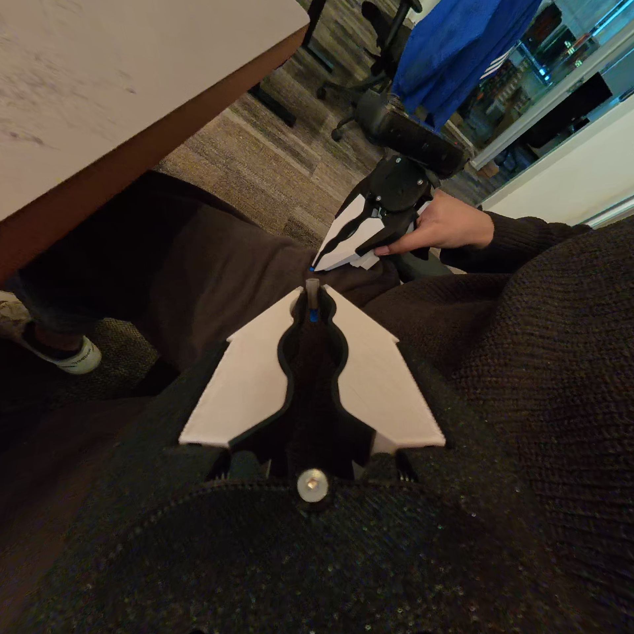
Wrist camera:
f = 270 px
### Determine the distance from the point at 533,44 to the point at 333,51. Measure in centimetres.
368.2 centimetres

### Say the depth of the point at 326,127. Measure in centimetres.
171.7 centimetres

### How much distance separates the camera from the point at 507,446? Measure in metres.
0.146 metres

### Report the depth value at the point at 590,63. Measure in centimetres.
234.0 centimetres

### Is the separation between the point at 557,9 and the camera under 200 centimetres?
no

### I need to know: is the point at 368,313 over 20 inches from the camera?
no

